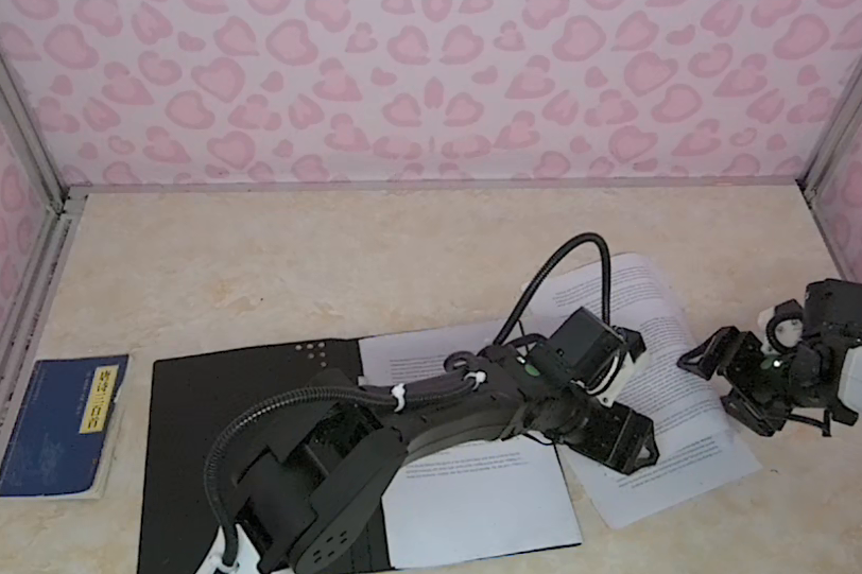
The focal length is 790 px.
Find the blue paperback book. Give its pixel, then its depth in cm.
(62, 432), 95.6 cm
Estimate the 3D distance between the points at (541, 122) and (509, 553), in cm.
61.8
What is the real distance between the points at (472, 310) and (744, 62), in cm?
51.2
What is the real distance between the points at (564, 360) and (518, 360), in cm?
5.4
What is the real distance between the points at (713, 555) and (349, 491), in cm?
52.4
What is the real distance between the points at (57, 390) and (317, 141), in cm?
50.4
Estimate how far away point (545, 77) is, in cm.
112.6
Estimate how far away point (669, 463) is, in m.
0.93
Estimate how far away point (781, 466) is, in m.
0.94
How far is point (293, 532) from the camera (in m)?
0.56
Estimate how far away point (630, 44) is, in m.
1.08
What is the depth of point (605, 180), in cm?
126.4
